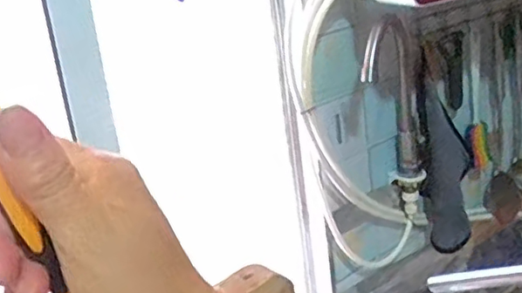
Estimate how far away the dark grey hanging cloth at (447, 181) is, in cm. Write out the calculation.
Endpoints: (438, 100), (440, 253)
Real size: about 26.9 cm
Apparent size = sqrt((440 - 438)^2 + (253 - 100)^2) = 153 px
Focal length: about 570 px
Depth = focal length * real size / apparent size = 570 * 26.9 / 153 = 100.2 cm
